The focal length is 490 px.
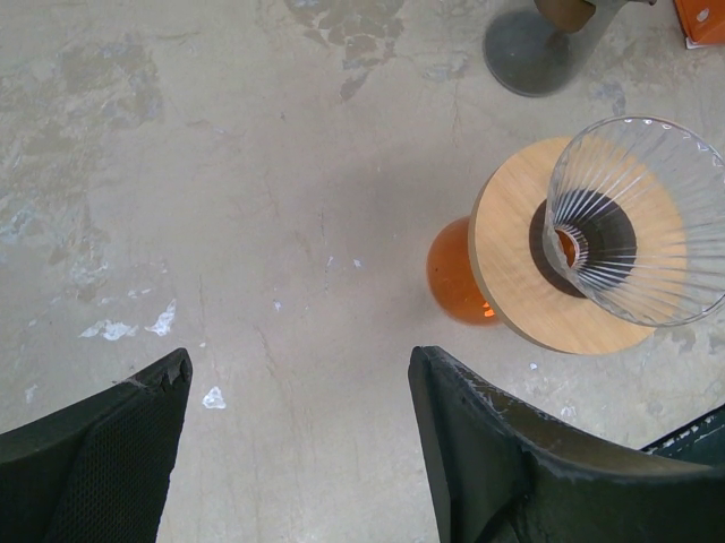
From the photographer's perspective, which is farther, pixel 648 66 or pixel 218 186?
pixel 648 66

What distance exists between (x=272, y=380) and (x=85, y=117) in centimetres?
25.9

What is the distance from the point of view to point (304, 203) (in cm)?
39.3

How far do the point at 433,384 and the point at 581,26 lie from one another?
333mm

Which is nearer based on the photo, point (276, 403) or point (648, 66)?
point (276, 403)

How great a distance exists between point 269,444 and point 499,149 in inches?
12.07

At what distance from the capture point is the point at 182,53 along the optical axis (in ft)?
1.30

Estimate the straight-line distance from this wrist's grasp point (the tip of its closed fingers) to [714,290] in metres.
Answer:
0.19

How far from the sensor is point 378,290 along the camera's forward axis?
1.283 feet

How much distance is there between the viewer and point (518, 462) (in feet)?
0.26

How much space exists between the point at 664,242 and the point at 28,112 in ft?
1.48

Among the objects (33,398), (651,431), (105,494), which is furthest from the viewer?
(651,431)

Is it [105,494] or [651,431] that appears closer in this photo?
[105,494]

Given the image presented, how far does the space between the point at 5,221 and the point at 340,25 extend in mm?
316

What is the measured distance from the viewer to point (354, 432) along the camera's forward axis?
371 millimetres

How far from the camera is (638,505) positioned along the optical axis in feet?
0.16

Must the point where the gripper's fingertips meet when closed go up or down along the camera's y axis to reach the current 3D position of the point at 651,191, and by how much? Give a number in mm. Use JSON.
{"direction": "up", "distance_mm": 69}

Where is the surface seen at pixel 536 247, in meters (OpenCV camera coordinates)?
(0.092, -0.013, 0.263)

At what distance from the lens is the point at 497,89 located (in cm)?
43.4

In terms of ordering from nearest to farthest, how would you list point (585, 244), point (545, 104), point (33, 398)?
point (585, 244), point (33, 398), point (545, 104)

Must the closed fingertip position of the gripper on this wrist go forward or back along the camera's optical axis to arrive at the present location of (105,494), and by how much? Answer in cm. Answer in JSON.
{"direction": "back", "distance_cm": 6.0}

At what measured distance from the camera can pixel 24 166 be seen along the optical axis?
1.198ft

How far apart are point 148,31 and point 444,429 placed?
415 millimetres

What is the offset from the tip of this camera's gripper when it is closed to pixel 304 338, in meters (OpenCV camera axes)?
(-0.030, 0.026, 0.229)

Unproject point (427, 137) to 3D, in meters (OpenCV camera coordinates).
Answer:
(0.055, -0.114, 0.417)

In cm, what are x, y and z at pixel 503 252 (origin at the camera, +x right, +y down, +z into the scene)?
(7.4, -1.0, 26.0)

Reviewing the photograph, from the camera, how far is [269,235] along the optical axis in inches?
15.15
